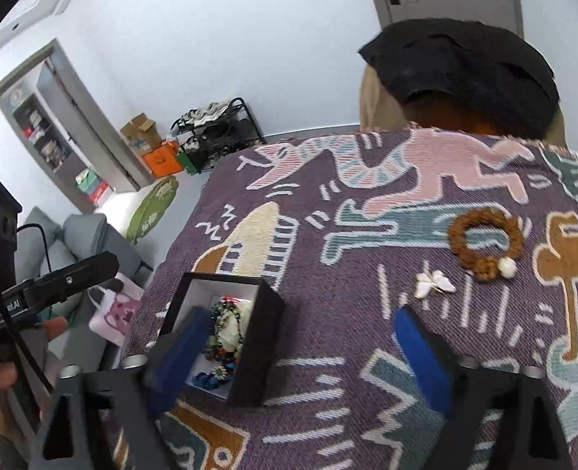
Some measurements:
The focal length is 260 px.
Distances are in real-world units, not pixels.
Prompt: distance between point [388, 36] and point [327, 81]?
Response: Roughly 114.0 cm in a straight line.

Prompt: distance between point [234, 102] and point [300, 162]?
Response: Roughly 155.8 cm in a straight line.

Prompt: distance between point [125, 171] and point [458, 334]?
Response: Roughly 310.2 cm in a straight line.

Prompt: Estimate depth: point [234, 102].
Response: 165.6 cm.

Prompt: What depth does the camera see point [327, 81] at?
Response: Somewhere near 141.8 cm.

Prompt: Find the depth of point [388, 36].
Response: Estimated at 41.3 cm.

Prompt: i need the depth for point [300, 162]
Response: Point [300, 162] sits about 40.9 cm away.

